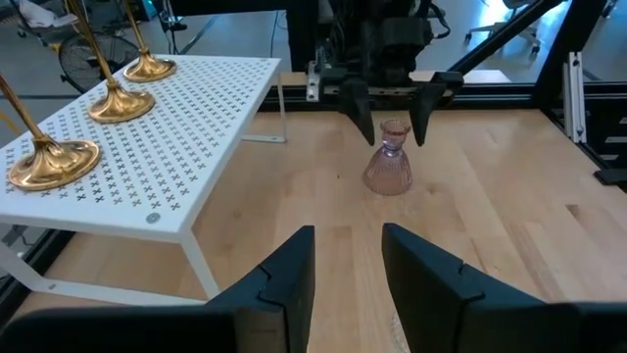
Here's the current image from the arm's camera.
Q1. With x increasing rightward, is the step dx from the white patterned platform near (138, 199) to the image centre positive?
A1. yes

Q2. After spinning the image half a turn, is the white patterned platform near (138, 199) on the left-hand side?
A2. no

